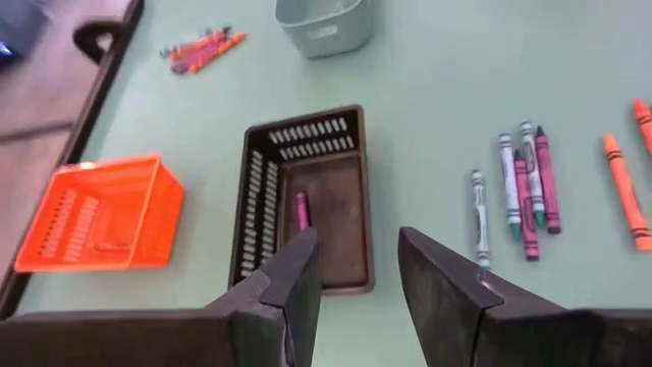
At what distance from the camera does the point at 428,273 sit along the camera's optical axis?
79 millimetres

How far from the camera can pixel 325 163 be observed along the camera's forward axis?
32.2 cm

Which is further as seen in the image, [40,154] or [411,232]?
[40,154]

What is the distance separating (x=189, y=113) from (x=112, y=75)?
0.196 m

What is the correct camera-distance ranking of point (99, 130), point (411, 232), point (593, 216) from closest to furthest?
point (411, 232), point (593, 216), point (99, 130)

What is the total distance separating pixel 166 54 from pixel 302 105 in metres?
0.263

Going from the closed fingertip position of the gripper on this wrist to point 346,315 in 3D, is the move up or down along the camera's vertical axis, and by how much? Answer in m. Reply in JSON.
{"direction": "down", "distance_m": 0.082}

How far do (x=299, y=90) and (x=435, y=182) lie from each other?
189mm

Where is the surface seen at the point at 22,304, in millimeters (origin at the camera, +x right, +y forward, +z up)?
(-355, 379, -135)

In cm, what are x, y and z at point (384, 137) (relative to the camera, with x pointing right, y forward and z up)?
(5.4, 31.9, 4.8)

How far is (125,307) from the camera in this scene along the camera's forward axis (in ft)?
1.088

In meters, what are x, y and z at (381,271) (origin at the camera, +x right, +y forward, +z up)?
(0.042, 0.267, -0.068)

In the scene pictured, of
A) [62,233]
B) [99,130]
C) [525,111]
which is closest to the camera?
[525,111]

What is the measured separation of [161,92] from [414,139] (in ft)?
1.170

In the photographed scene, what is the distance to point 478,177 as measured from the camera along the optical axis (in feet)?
0.883

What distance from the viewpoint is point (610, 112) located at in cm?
26.0

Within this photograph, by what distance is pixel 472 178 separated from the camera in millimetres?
274

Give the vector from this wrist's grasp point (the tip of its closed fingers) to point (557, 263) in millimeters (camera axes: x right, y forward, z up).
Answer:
(151, 120, -34)

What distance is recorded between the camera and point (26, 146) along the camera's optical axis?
1.675 metres

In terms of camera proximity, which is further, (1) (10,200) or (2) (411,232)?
(1) (10,200)

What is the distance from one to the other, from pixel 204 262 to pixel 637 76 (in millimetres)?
410

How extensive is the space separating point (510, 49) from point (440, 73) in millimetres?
66

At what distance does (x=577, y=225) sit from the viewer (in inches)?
9.30

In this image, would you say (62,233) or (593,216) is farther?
(62,233)

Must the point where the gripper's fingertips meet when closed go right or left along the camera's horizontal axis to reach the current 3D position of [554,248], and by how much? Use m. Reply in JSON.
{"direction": "right", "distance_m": 0.152}

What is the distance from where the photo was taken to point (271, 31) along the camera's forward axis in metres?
0.431

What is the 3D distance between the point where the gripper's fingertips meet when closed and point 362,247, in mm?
172
